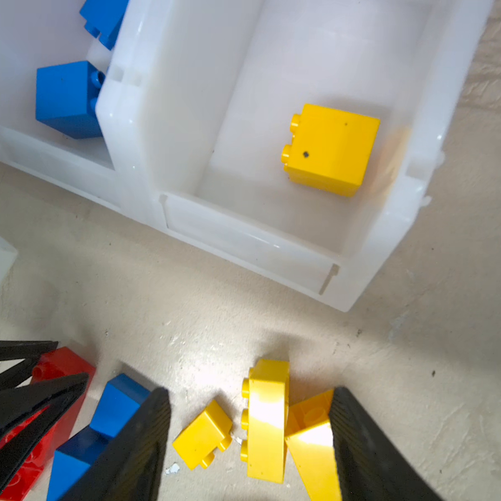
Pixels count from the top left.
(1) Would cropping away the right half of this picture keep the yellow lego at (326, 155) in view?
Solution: No.
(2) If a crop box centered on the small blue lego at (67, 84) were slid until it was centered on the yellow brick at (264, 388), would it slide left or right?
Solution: Right.
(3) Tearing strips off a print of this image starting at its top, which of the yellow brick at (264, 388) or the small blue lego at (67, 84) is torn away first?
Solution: The small blue lego.
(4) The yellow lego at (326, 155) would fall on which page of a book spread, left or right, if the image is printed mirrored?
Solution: Left.
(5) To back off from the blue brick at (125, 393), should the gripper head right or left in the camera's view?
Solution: Right.
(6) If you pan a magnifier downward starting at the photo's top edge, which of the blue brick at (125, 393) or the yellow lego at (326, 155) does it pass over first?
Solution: The yellow lego.
